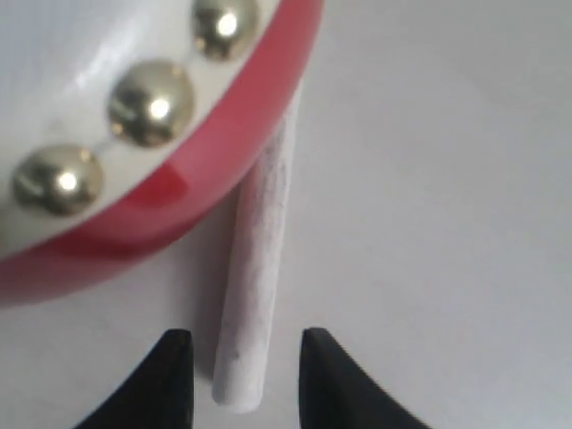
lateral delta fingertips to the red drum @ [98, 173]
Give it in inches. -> Left 0.7 inches.
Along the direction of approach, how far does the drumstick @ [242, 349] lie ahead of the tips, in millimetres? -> About 31 millimetres.
